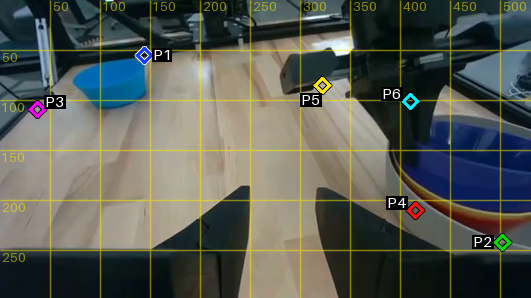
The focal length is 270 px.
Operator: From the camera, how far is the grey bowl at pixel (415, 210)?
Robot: Somewhere near 20.9 centimeters.
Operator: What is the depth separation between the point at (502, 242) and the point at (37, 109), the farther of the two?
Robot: That's about 31.5 centimeters.
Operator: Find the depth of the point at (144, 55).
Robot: Maybe 66.1 centimeters.
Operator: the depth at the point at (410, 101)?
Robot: 20.8 centimeters or so.
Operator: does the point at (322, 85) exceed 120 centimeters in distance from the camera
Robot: No.
